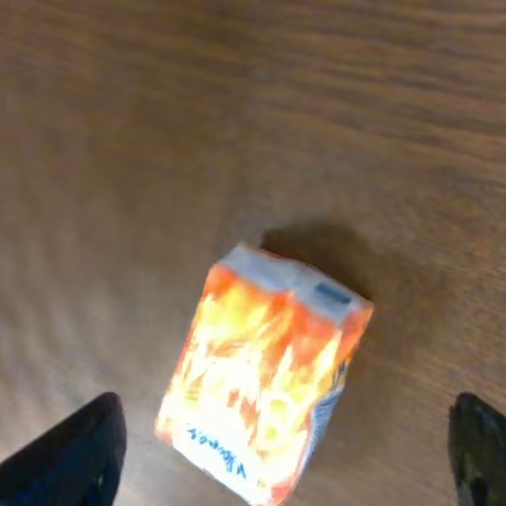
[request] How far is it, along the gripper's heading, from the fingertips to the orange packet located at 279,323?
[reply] Close to 4.5 cm.
